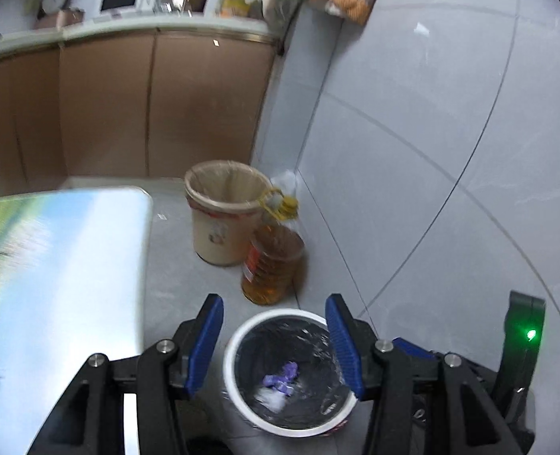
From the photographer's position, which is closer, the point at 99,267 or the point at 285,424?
the point at 99,267

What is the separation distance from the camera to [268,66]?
2.544 feet

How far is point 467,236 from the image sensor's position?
0.259m

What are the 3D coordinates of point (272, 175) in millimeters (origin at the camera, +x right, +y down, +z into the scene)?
(-30, -196, 905)

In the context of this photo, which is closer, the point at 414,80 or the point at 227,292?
the point at 414,80

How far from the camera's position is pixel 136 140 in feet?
2.780

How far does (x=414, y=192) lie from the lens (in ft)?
1.189

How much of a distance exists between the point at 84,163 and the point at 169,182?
1.472ft

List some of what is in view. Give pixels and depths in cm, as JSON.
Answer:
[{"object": "white bin", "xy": [234, 381], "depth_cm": 32.8}, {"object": "table", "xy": [79, 265], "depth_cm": 19.3}]

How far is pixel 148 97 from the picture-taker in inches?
29.50

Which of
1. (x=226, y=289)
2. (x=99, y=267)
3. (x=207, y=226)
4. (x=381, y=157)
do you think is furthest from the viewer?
(x=226, y=289)

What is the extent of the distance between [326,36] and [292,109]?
0.931 ft

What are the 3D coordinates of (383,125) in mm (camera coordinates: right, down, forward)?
(210, -207, 438)

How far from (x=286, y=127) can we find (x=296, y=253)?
0.432m

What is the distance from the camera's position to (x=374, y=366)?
6.8 centimetres

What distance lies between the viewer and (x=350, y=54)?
0.537 metres

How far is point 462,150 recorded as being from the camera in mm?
264

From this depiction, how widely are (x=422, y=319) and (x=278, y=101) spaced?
720 mm
